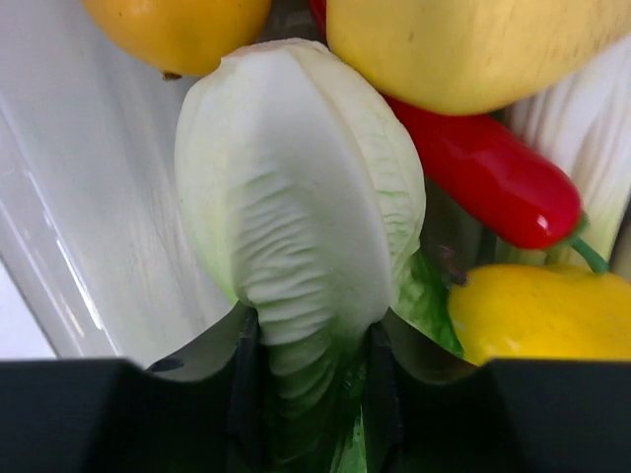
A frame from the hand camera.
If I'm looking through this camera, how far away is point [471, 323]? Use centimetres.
~13.6 centimetres
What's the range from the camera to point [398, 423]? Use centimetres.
~7.4 centimetres
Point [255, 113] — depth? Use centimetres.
~9.7 centimetres
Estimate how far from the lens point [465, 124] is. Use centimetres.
~13.5 centimetres
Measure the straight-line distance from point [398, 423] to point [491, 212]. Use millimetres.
~93 millimetres
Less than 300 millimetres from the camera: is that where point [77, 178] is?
yep
